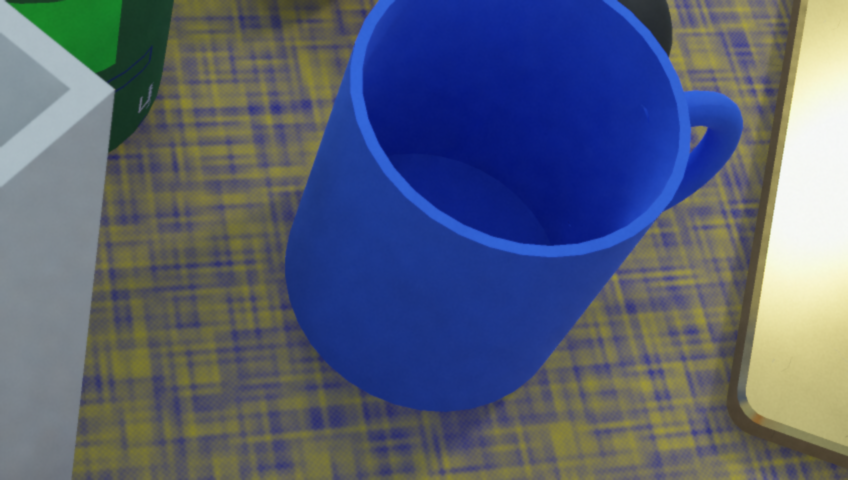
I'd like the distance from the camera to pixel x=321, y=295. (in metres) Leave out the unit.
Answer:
0.425
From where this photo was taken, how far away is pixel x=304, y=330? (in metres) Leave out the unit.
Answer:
0.447
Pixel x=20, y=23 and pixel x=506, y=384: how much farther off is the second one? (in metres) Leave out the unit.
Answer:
0.224
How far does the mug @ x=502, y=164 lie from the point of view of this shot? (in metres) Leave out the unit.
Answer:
0.478
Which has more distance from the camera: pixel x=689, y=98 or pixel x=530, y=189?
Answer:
pixel x=530, y=189
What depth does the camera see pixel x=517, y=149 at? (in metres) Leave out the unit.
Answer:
0.468
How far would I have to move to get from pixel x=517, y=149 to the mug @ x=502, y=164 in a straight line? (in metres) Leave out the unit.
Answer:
0.011
